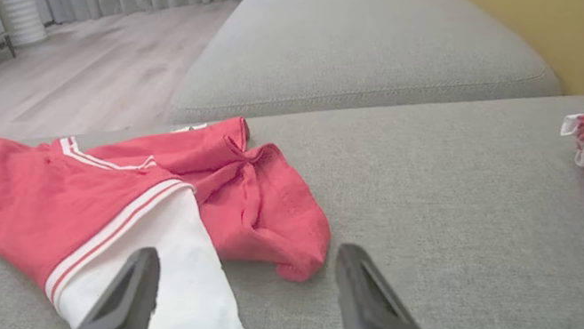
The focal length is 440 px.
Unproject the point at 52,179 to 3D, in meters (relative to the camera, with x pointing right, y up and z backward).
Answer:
(-0.181, -0.010, -0.313)

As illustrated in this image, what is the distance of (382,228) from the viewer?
0.857 feet

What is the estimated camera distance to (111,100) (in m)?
1.77

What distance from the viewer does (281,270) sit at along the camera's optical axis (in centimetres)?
22.6

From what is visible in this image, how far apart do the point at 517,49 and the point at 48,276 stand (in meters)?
0.67

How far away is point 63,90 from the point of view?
199.0cm

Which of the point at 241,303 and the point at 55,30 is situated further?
the point at 55,30

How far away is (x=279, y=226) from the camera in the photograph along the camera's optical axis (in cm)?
24.7

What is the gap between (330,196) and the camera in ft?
0.97

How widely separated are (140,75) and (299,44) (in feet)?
5.00

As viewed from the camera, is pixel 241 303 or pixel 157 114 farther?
pixel 157 114

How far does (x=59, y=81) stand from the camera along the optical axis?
2.14 m

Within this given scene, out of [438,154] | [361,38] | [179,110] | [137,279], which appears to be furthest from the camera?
[361,38]

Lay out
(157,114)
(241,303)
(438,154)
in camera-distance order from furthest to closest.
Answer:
(157,114) → (438,154) → (241,303)

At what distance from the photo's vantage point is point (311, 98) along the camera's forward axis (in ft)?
2.01

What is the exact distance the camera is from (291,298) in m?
0.22

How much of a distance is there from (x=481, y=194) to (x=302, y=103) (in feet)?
1.17

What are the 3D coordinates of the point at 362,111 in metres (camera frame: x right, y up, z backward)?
(0.068, 0.051, -0.454)

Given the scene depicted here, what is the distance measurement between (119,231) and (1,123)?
1.85 m

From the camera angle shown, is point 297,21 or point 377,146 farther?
point 297,21

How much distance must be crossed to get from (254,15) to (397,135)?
711 millimetres

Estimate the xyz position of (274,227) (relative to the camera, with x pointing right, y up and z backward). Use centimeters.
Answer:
(-1.0, -3.6, -24.6)
